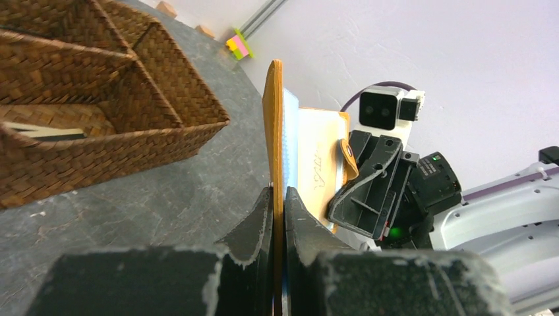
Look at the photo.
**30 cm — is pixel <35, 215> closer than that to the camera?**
Yes.

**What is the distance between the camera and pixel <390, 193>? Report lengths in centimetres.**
27.4 cm.

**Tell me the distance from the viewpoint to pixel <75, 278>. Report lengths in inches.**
1.3 in.

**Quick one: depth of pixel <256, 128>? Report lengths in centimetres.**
66.7 cm.

